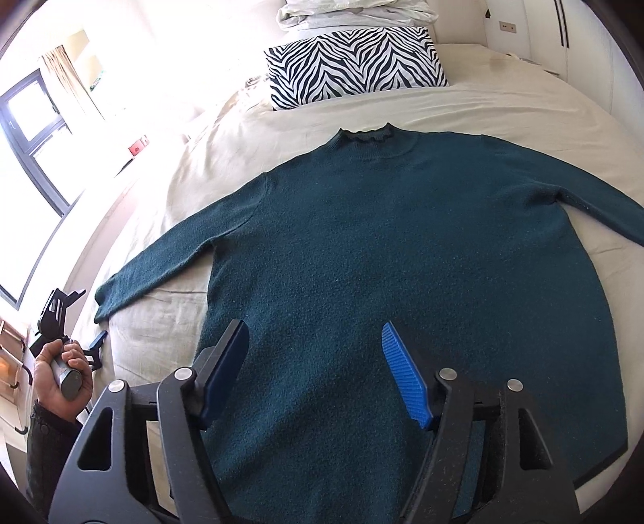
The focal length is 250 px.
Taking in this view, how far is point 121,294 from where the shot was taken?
0.388 m

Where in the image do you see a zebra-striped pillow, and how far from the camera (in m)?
(354, 65), 0.591 m

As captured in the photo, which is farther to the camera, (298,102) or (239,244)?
(298,102)

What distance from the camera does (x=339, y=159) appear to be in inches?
15.19

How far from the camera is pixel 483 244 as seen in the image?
0.227 meters

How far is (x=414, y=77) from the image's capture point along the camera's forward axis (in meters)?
0.550

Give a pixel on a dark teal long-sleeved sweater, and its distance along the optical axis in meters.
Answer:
[402,262], 0.250 meters

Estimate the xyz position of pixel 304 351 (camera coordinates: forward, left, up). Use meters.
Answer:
(0.233, 0.013, -0.093)

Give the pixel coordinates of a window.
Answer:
(31, 141)

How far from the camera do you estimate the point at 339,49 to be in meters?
0.581

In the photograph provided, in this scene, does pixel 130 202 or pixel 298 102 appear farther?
pixel 130 202

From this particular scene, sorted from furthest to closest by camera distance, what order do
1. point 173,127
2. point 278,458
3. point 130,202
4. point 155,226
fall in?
1. point 173,127
2. point 130,202
3. point 155,226
4. point 278,458

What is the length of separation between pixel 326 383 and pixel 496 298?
18.3 cm

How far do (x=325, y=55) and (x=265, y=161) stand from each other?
48.8 centimetres

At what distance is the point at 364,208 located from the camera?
1.031 ft

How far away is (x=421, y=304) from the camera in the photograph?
21.8cm

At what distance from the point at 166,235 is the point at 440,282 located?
48.7cm

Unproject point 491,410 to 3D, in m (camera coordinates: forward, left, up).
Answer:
(0.057, -0.060, -0.052)

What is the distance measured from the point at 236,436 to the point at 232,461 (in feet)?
0.100

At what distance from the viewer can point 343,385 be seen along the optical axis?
0.201 metres
